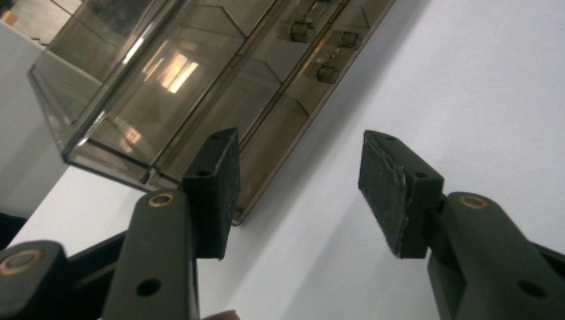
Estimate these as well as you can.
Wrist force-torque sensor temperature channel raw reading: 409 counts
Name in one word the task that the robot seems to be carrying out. Grasping
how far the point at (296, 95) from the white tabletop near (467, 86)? about 9.0 cm
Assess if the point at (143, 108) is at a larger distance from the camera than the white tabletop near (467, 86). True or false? false
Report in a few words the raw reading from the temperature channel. 409 counts
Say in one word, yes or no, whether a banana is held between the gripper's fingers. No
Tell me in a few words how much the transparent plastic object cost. Can't tell from the photo.
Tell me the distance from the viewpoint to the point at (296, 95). about 17.0 cm
